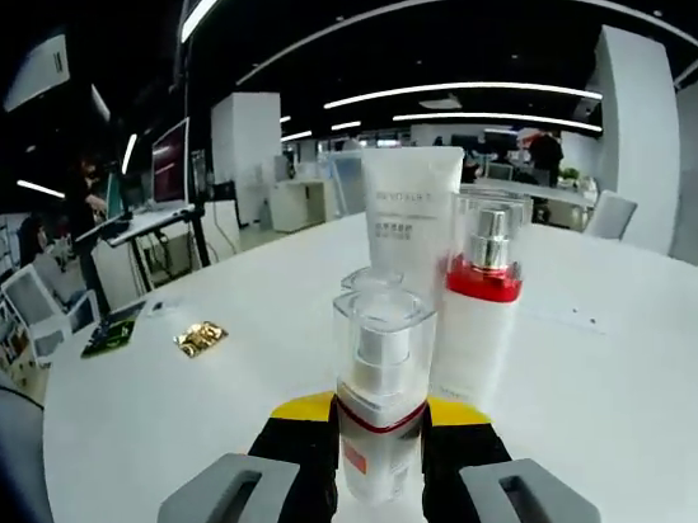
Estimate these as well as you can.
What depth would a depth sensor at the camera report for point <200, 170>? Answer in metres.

4.42

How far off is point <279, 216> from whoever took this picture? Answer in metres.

3.77

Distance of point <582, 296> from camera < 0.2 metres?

No

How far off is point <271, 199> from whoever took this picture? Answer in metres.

3.77

